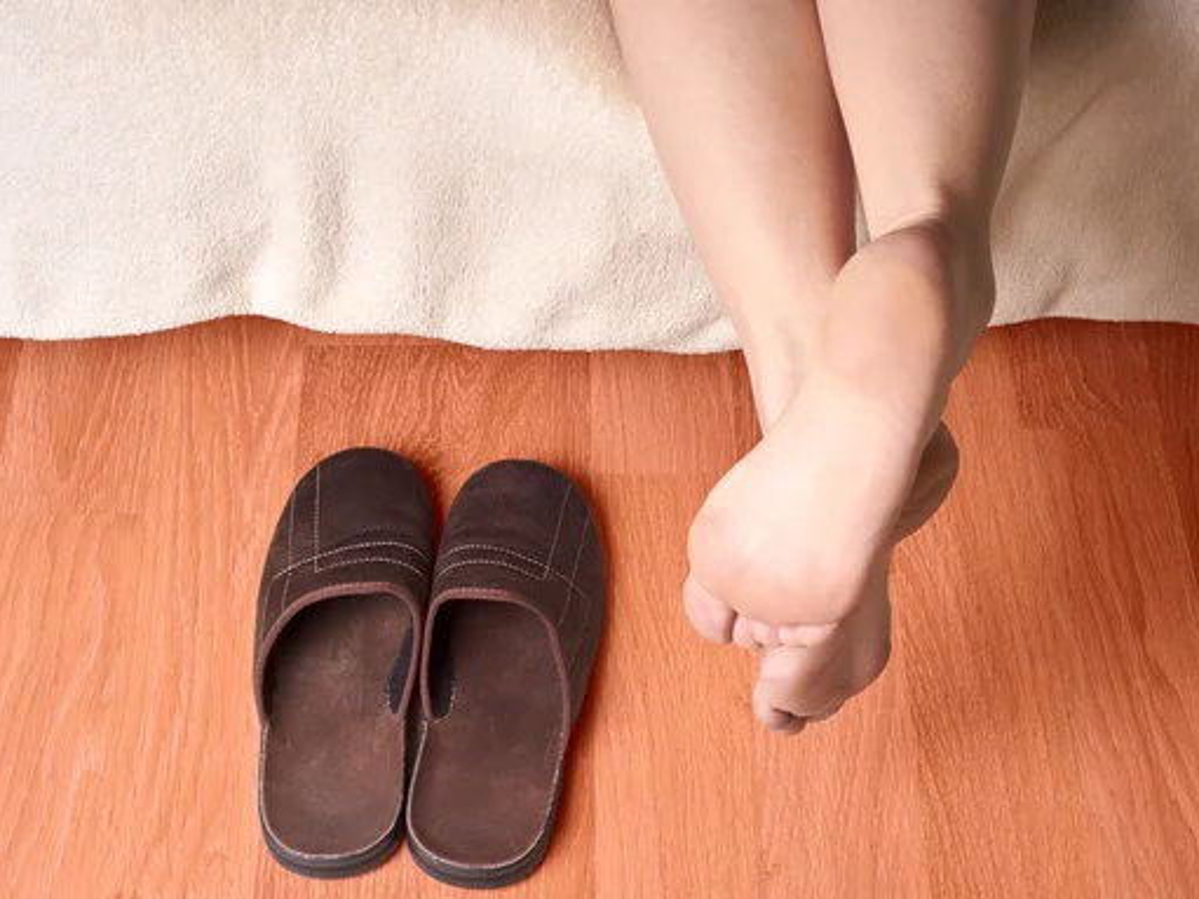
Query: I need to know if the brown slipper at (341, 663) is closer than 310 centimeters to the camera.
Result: Yes
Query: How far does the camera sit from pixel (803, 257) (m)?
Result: ~1.173 meters
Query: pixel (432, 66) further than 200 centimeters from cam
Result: No
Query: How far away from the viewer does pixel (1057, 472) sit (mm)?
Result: ~1559 millimeters
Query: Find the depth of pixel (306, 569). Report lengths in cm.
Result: ~144.8 centimeters
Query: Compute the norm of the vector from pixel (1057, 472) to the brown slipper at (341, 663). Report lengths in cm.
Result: ~50.1 centimeters
